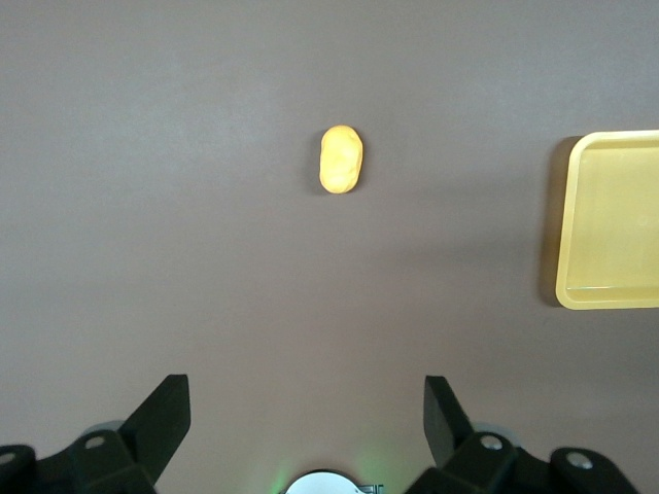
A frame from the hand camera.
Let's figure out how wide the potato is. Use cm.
Just about 5.9cm.
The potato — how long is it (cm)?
I'd say 9.5cm.
